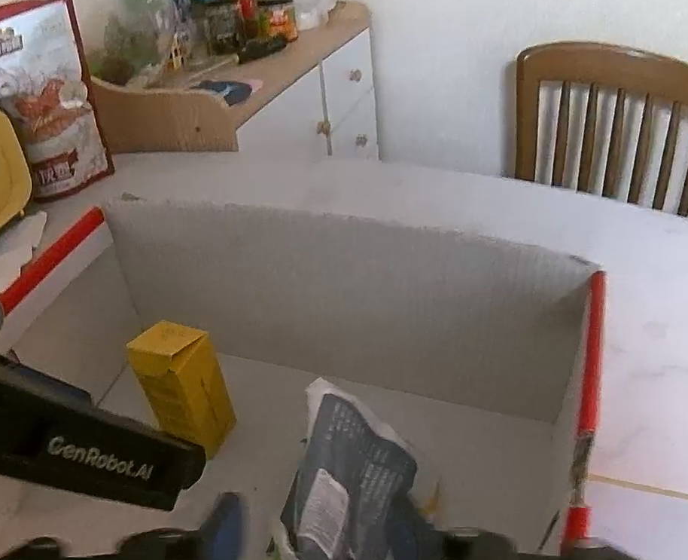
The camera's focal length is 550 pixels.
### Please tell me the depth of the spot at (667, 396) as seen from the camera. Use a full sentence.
The camera is separated from the spot at (667, 396) by 0.31 metres.

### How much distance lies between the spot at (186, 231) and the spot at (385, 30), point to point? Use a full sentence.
The estimated distance from the spot at (385, 30) to the spot at (186, 231) is 0.92 metres.

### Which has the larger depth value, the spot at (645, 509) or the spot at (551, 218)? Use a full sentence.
Of the spot at (645, 509) and the spot at (551, 218), the one farther from the camera is the spot at (551, 218).

